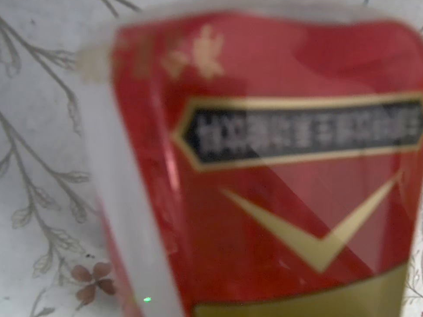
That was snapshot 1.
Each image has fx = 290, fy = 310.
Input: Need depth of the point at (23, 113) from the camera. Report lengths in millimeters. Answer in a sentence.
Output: From the viewpoint of this photo, the point at (23, 113) is 99mm away.
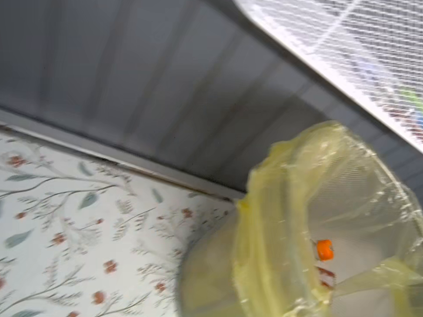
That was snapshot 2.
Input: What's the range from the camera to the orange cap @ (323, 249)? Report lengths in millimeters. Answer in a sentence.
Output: From where the picture was taken, the orange cap @ (323, 249) is about 444mm away.
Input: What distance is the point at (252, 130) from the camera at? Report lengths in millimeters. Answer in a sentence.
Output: Seen from the camera, the point at (252, 130) lies at a depth of 480mm.
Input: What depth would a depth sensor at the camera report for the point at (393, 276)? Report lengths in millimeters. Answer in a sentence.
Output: Along the camera's viewing axis, the point at (393, 276) is 349mm out.
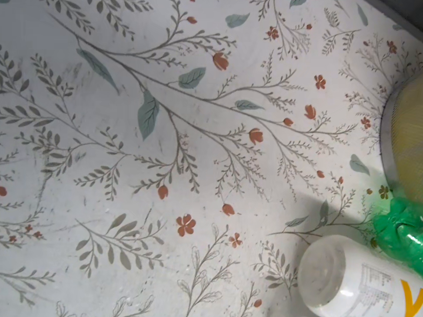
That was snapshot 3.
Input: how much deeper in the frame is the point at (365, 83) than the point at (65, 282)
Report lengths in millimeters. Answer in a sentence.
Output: The point at (365, 83) sits deeper in the scene than the point at (65, 282), by 136mm.
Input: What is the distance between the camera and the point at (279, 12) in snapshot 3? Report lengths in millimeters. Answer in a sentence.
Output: The estimated depth of the point at (279, 12) in snapshot 3 from the camera is 335mm.
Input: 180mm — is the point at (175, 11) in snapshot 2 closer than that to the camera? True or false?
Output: False.
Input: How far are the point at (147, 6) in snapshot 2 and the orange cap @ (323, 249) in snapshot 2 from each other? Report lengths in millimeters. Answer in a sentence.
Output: Going straight from the point at (147, 6) in snapshot 2 to the orange cap @ (323, 249) in snapshot 2 covers 390mm.
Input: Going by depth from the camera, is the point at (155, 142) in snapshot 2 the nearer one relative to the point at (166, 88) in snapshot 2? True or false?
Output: False.
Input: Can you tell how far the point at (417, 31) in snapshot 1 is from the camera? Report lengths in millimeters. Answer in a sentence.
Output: The camera sees the point at (417, 31) in snapshot 1 at a depth of 113mm.
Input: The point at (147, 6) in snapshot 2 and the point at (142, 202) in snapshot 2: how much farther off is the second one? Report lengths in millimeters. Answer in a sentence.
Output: Measured from the camera, the point at (142, 202) in snapshot 2 sits behind the point at (147, 6) in snapshot 2 by 144mm.
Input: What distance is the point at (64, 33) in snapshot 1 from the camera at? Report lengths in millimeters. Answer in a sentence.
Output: Relative to the camera, the point at (64, 33) in snapshot 1 sits at a depth of 98mm.
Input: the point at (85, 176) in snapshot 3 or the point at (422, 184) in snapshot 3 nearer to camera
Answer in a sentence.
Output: Of the point at (85, 176) in snapshot 3 and the point at (422, 184) in snapshot 3, the lower depth value goes to the point at (85, 176) in snapshot 3.
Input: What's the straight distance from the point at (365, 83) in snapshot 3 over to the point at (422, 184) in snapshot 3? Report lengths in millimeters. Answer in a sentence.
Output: A straight line from the point at (365, 83) in snapshot 3 to the point at (422, 184) in snapshot 3 would be 136mm long.
